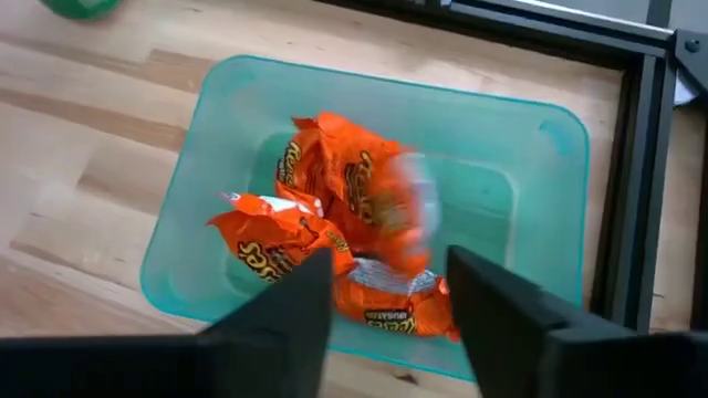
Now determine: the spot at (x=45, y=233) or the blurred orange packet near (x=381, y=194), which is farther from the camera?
the spot at (x=45, y=233)
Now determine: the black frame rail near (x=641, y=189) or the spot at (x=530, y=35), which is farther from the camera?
the spot at (x=530, y=35)
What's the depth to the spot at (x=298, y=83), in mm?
188 millimetres
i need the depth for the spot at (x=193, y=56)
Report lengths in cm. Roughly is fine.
26 centimetres
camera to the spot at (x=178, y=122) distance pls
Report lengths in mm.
247 millimetres
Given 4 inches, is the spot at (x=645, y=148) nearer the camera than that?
no
